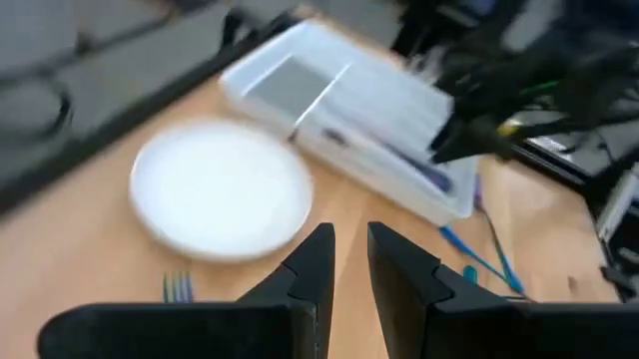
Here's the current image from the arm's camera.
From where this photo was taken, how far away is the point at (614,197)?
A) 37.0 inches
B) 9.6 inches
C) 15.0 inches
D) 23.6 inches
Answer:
D)
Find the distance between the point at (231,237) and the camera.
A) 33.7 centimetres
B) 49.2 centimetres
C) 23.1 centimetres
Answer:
A)
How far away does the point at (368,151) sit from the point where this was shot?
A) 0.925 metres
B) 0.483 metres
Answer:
B)
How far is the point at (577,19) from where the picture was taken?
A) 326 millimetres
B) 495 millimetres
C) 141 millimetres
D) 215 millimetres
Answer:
A)
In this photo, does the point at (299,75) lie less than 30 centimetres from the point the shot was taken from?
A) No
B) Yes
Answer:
A)
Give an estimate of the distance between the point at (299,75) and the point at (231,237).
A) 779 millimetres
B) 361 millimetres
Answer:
B)
